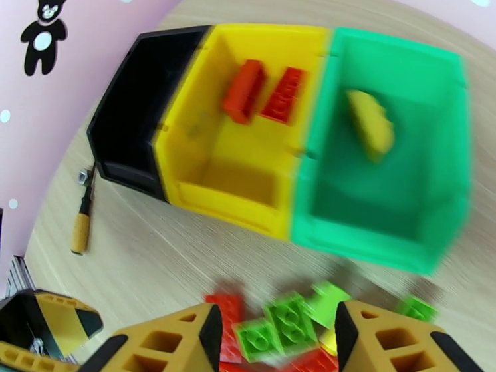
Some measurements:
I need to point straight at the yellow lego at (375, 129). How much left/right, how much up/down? 8.4 cm to the right, 1.7 cm up
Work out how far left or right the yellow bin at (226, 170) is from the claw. 5.1 cm to the left
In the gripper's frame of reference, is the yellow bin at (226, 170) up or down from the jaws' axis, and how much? 3.9 cm down
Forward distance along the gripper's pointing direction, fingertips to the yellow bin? approximately 19.6 cm
